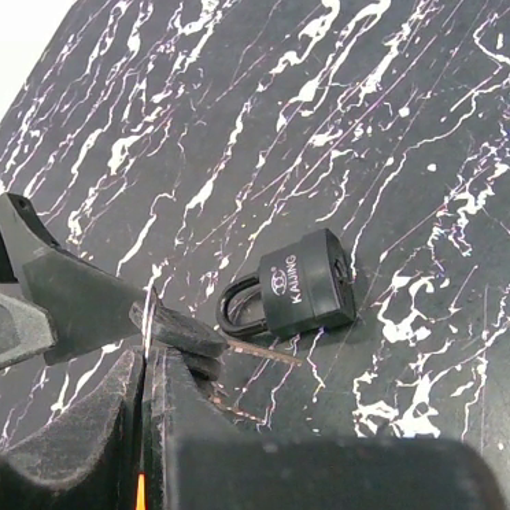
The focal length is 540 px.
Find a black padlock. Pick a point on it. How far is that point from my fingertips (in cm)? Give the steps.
Where the fingertips would meet: at (147, 359), depth ≈ 14.9 cm
Black padlock: at (302, 280), depth ≈ 31.3 cm
Forward = object depth − fingertip depth = 31.3 − 14.9 = 16.4 cm
Right of the fingertips ≈ 8.1 cm
Down from the fingertips ≈ -2.7 cm
Straight-line distance = √(forward² + right² + down²) = √(16.4² + 8.1² + (-2.7)²) = 18.5 cm
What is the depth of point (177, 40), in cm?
51.9
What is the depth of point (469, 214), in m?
0.298
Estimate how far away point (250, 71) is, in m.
0.443
